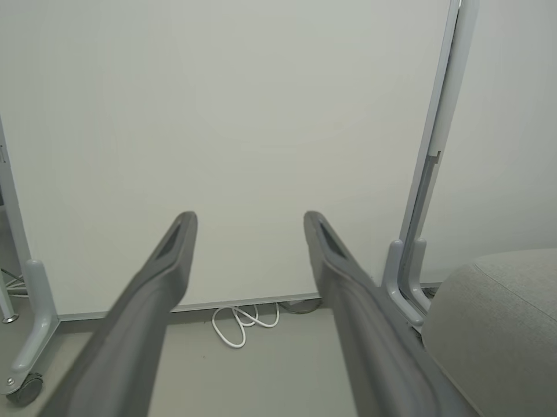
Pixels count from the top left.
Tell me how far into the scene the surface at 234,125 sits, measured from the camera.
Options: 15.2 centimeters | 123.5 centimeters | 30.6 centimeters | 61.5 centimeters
61.5 centimeters
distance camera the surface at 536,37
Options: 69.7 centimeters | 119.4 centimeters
69.7 centimeters
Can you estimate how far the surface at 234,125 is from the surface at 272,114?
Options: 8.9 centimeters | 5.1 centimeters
8.9 centimeters
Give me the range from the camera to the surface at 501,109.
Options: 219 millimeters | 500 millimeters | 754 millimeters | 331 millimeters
754 millimeters
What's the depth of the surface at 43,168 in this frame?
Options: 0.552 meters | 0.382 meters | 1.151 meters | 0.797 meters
0.552 meters
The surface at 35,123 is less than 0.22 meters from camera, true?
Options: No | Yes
No
